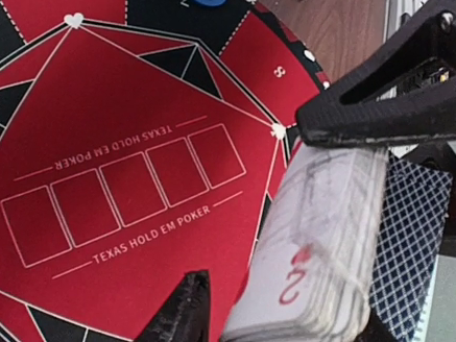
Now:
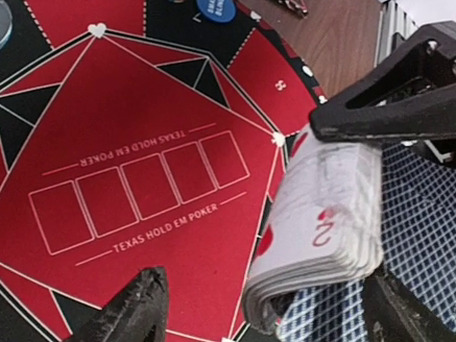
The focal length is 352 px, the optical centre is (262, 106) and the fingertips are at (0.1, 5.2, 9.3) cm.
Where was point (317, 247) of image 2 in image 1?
[283, 306]
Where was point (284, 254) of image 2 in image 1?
[251, 310]
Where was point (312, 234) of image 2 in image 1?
[282, 284]
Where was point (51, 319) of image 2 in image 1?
[28, 337]
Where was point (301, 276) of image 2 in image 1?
[268, 340]
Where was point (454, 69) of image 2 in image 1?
out of view
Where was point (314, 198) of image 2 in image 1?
[293, 232]
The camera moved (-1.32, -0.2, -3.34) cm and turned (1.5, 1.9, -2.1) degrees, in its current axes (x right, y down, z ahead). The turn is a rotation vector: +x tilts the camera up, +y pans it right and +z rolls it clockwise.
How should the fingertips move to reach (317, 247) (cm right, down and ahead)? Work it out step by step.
Match in image 1: (283, 306)
Lens distortion: large, but it has little effect on this depth
Corrected for the turn = (283, 306) rotated by (-1.5, -1.9, 2.1) degrees = (264, 319)
Disparity in y = 319 - 247 = 72 px
Pixels from centre = 319 - 106 = 213 px
Depth = (focal length * move down - pixels from centre * move ahead) / disparity = (352 * (-0.2) - 213 * (-3.34)) / 72 = (-70.4 - (-711.42)) / 72 = 641.02 / 72 = 8.9 cm
Right of the camera ≈ 1.5 cm
Down from the camera ≈ 3.8 cm
Offset = (right, down, depth) - fingertips = (1.5, 3.8, 8.9) - (0.1, 5.2, 9.3) = (1.4, -1.4, -0.4) cm
Would the fingertips close on that exact spot? maybe
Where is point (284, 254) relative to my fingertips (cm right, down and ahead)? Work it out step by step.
Match in image 1: (251, 310)
Lens distortion: too large to triangulate
Depth ≈ 9.0 cm
Right of the camera ≈ 0.6 cm
Down from the camera ≈ 4.0 cm
Offset = (right, down, depth) - fingertips = (0.6, 4.0, 9.0) - (0.1, 5.2, 9.3) = (0.5, -1.2, -0.3) cm
Would the fingertips close on that exact spot? maybe
